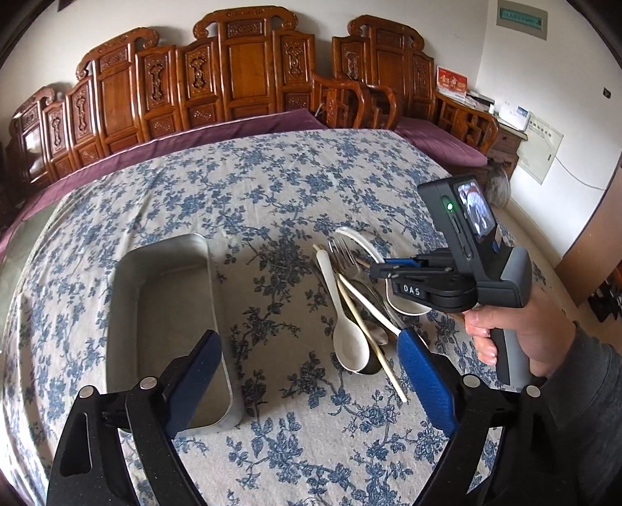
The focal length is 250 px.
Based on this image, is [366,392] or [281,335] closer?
[366,392]

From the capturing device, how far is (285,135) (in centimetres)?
60.7

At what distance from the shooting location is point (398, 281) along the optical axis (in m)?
0.219

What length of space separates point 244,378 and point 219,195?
315 mm

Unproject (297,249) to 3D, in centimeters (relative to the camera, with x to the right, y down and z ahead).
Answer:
(-1.7, -0.4, 32.5)

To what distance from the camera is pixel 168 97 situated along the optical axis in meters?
0.883

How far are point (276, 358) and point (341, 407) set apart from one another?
0.080 meters

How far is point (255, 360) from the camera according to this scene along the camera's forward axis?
22.2cm

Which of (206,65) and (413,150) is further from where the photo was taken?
(206,65)

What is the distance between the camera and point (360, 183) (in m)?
0.448

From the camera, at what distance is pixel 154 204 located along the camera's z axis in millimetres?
392

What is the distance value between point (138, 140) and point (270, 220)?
1.143 metres

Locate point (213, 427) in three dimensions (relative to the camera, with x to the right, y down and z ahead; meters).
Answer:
(-0.073, 0.128, 0.138)

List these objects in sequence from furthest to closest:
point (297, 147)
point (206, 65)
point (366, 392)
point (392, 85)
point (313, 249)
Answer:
1. point (392, 85)
2. point (206, 65)
3. point (297, 147)
4. point (313, 249)
5. point (366, 392)

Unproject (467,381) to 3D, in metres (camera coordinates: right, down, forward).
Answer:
(0.055, 0.044, 0.065)

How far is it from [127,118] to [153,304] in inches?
48.01

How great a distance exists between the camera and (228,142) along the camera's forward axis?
57.6 centimetres

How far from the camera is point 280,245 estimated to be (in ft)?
1.078

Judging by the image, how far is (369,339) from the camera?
0.730 feet

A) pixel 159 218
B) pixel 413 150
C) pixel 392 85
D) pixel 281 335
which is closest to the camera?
pixel 281 335

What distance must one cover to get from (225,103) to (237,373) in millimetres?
1224

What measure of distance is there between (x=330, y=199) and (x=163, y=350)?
33.4cm

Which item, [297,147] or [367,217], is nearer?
[367,217]
